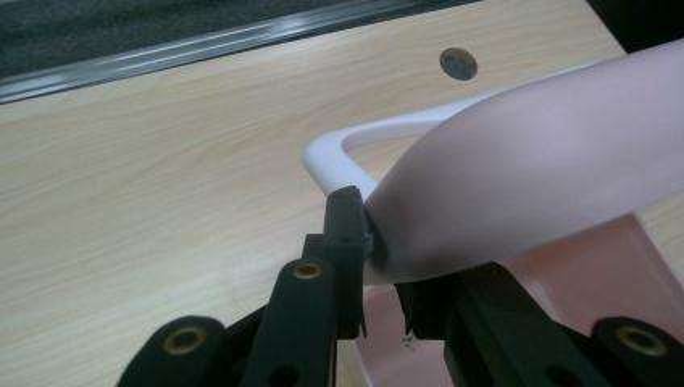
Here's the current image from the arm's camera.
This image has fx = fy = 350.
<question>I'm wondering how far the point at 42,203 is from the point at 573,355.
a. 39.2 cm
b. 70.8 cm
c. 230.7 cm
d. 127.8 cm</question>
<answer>a</answer>
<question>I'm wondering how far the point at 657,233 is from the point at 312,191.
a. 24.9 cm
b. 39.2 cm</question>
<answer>b</answer>
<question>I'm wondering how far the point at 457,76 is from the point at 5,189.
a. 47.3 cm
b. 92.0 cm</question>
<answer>a</answer>
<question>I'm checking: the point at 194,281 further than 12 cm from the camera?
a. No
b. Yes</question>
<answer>b</answer>
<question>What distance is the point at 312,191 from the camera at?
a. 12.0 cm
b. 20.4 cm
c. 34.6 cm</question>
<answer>c</answer>
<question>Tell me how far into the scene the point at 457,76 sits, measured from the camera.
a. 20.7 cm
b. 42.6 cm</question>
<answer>b</answer>
